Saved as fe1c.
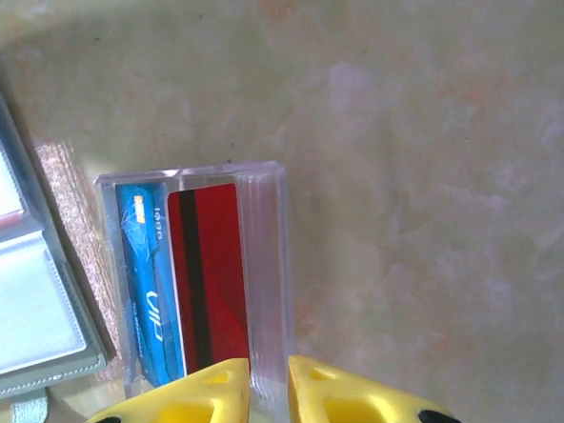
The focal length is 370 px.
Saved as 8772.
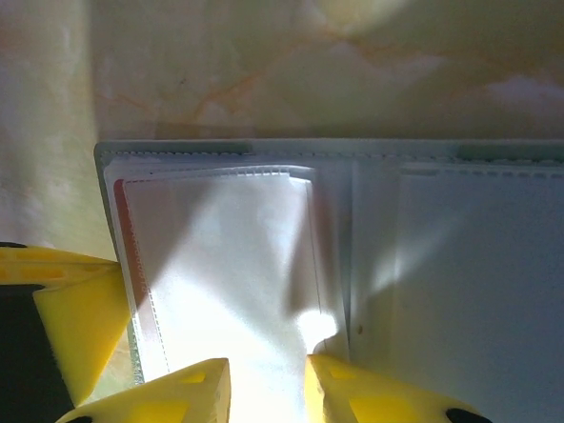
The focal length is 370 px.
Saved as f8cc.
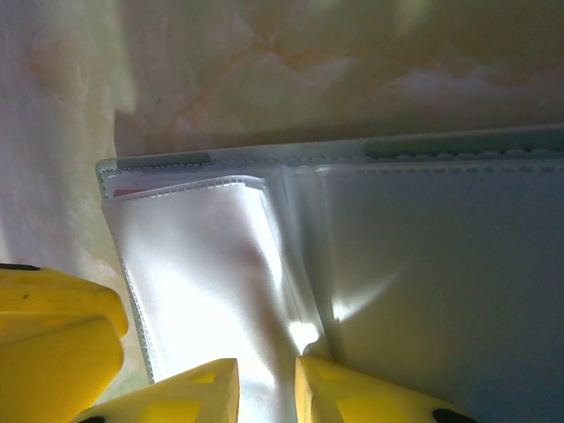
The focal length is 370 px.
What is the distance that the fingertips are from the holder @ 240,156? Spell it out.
five centimetres

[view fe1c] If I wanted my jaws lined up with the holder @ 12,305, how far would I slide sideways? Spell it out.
twelve centimetres to the left

